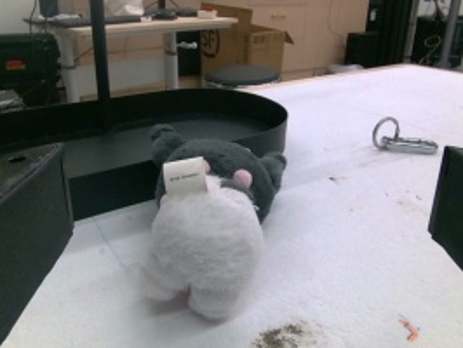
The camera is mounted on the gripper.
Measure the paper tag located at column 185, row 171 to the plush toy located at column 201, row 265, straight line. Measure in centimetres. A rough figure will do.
4 centimetres.
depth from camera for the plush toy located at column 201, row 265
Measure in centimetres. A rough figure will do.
15 centimetres.
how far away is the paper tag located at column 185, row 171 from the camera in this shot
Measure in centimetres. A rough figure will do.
16 centimetres.
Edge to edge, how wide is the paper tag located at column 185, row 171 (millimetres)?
17 millimetres.
